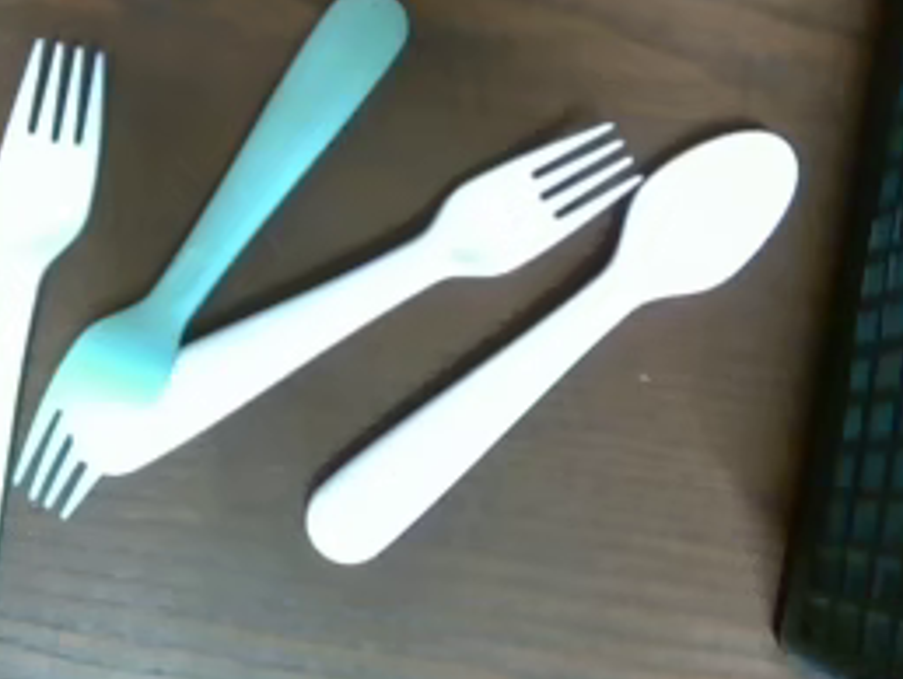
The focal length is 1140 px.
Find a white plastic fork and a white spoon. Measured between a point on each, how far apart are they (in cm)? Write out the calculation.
White plastic fork: pixel (54, 138), depth: about 29.6 cm
White spoon: pixel (708, 208), depth: about 30.1 cm
Difference in the image plane: about 17.3 cm
Depth difference = 30.1 - 29.6 = 0.5 cm
Distance = sqrt(difference in the image plane^2 + depth difference^2) = sqrt(17.3^2 + 0.5^2) = 17.3 cm
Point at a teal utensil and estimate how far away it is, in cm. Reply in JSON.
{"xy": [117, 369], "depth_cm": 28.5}
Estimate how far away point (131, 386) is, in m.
0.28
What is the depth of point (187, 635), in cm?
28.8
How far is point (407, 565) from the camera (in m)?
0.29
